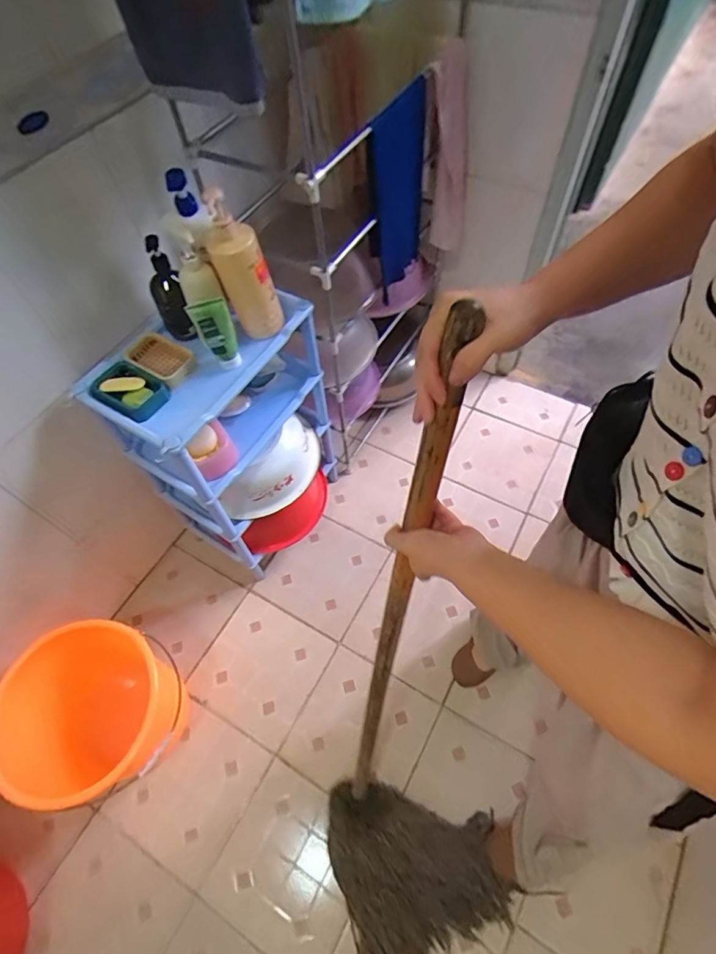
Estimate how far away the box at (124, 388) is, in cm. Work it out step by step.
Edge pixels: (99, 375), (160, 409)
Physical size ≈ 12.7 cm
Size in pixels = √((160 − 99)² + (409 − 375)²) = 70 px
Focal length ≈ 480 px
Distance = focal length × physical size / size in pixels = 480 × 12.7 / 70 = 87.1 cm
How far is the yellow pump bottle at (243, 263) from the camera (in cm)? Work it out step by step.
Edge pixels: (210, 188), (267, 339)
Physical size ≈ 28.2 cm
Size in pixels = √((267 − 210)² + (339 − 188)²) = 161 px
Distance = focal length × physical size / size in pixels = 480 × 28.2 / 161 = 84.1 cm
